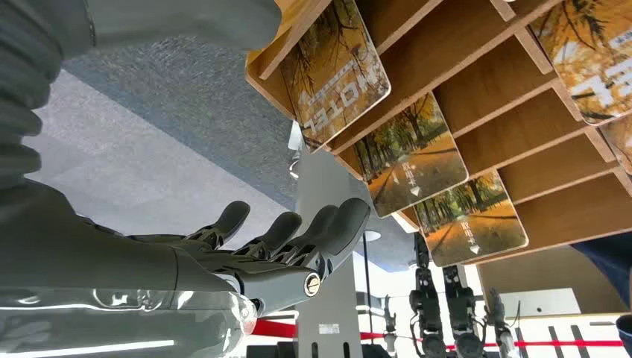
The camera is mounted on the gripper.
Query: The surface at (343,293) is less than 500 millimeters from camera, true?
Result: no
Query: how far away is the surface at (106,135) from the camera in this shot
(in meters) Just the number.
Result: 1.584
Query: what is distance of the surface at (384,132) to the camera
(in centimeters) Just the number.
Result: 16.7
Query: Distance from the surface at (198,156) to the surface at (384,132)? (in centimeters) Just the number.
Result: 172.5
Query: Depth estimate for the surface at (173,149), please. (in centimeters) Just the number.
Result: 169.7
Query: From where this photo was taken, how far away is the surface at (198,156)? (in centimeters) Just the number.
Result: 175.1
